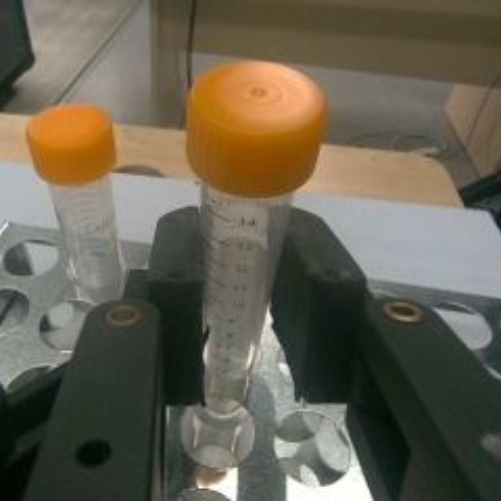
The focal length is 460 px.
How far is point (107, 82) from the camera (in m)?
1.950
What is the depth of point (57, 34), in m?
2.326
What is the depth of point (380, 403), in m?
0.070
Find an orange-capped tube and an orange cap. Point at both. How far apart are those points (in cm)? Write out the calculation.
Orange-capped tube: pixel (69, 140), depth ≈ 10.5 cm
Orange cap: pixel (255, 107), depth ≈ 5.7 cm
Difference in the image plane ≈ 3.8 cm
Depth difference = 10.5 - 5.7 = 4.8 cm
Total distance = √(difference in the image plane² + depth difference²) = √(3.8² + 4.8²) = 6.1 cm
